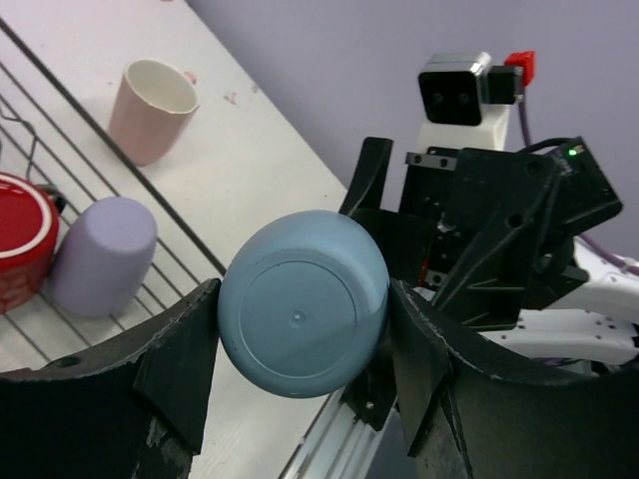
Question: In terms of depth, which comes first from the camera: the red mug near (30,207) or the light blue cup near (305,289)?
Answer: the light blue cup

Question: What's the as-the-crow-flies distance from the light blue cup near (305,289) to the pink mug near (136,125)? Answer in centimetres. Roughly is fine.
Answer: ~40cm

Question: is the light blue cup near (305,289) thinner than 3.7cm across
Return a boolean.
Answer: false

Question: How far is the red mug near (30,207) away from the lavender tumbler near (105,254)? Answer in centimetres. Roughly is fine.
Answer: ~7cm

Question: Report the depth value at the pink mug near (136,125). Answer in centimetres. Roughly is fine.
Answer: ~43cm

